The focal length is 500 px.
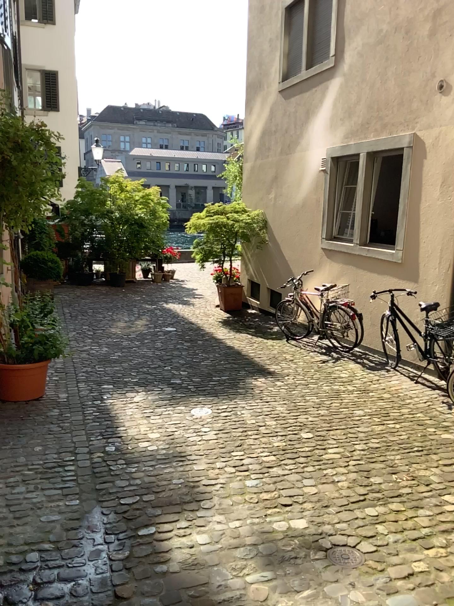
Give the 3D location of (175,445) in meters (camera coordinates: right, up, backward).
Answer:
(-0.40, -1.08, -3.80)

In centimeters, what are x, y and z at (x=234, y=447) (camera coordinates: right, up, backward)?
(5, -110, -378)

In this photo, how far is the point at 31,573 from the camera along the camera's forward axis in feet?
7.72

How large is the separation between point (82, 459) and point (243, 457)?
1130 mm

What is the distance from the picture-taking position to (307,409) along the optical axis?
4598mm

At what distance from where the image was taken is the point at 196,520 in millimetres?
2812

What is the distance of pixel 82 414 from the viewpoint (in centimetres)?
433

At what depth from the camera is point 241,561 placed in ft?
8.16

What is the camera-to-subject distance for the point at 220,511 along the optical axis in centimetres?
291

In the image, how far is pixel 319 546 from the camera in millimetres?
2609

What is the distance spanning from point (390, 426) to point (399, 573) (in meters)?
1.93

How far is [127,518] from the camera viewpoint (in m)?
2.82

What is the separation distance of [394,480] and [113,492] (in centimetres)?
181

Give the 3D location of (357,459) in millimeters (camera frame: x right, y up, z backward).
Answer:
(925, -1131, -3611)

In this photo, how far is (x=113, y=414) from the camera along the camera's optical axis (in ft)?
14.3
